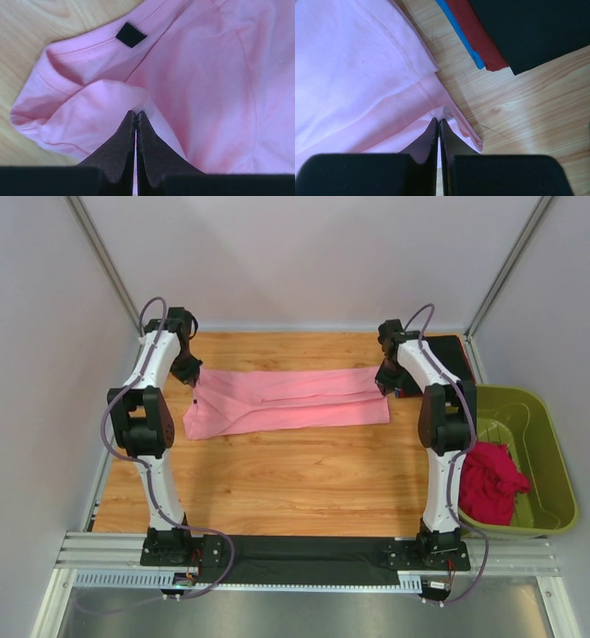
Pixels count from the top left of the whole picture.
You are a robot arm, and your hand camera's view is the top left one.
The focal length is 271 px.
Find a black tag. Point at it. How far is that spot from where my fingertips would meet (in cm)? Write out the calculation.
Where the fingertips would meet: at (135, 120), depth: about 14.9 cm
Black tag: at (131, 35), depth: about 21.8 cm
Ahead = object depth - fingertip depth = 21.8 - 14.9 = 6.9 cm
Right of the fingertips: about -0.4 cm
Down from the fingertips: about -5.9 cm
Total distance = sqrt(ahead^2 + right^2 + down^2) = sqrt(6.9^2 + (-0.4)^2 + (-5.9)^2) = 9.1 cm
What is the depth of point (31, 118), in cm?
25.6
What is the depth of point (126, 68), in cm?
23.4
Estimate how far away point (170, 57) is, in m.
0.232
